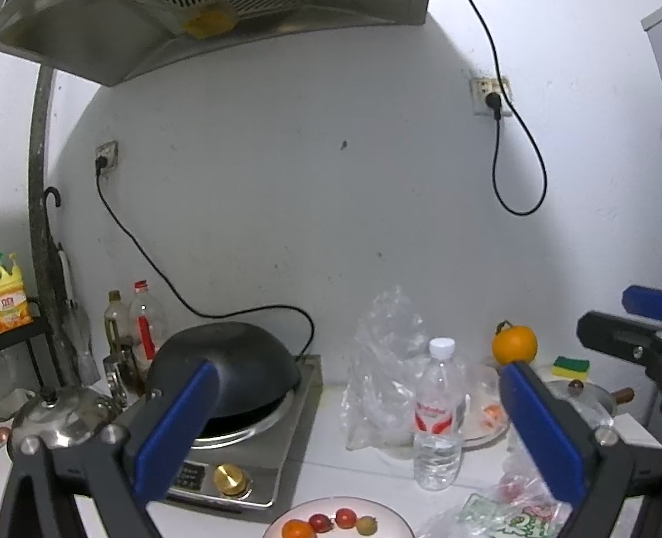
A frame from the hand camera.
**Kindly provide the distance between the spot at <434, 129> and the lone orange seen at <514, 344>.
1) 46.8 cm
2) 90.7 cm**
1)

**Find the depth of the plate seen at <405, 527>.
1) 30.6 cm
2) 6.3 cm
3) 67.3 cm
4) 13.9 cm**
1)

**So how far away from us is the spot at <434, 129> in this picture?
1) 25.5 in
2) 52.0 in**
1)

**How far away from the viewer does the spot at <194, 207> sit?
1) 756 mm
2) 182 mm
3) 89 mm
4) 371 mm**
1)

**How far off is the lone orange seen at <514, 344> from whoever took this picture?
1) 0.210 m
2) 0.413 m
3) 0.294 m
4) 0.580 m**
4)

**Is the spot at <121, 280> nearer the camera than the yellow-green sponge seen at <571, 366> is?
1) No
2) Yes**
1)

